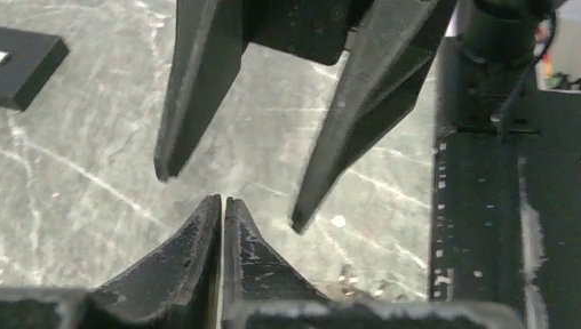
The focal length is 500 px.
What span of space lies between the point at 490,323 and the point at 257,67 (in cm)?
50.3

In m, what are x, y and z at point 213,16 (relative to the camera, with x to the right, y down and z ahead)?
(-0.024, -0.046, 0.151)

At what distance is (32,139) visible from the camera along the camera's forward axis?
507 millimetres

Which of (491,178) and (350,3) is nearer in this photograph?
(350,3)

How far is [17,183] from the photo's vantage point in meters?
0.478

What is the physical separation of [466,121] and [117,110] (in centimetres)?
34.7

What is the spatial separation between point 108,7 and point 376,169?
41.4 centimetres

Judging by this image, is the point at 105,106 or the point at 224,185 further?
the point at 105,106

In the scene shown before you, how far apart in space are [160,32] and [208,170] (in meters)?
0.214

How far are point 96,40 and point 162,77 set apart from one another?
12.2cm

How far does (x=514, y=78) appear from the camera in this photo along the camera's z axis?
461 millimetres

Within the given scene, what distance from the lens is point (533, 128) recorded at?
435 millimetres

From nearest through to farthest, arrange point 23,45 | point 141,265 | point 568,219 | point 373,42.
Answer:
point 141,265
point 373,42
point 568,219
point 23,45

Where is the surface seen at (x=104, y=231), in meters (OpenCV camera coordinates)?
(-0.170, 0.061, 0.437)

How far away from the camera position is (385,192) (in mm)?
428

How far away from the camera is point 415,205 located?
419 mm

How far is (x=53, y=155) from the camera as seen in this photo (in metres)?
0.492

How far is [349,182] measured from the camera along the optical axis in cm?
43.7

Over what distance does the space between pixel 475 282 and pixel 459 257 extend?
0.021 m

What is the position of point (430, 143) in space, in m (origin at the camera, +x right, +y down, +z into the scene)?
(0.122, -0.019, 0.450)

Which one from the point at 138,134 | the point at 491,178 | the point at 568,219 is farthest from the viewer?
the point at 138,134

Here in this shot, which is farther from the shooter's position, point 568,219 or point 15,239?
point 15,239

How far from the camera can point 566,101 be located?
451mm
